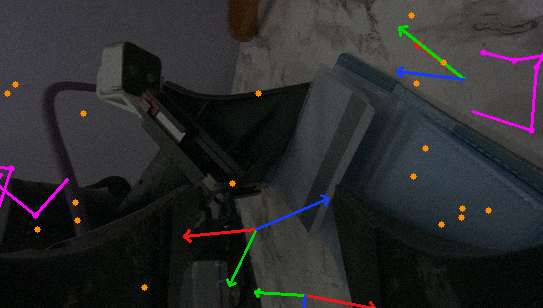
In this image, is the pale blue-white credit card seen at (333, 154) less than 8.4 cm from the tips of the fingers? yes
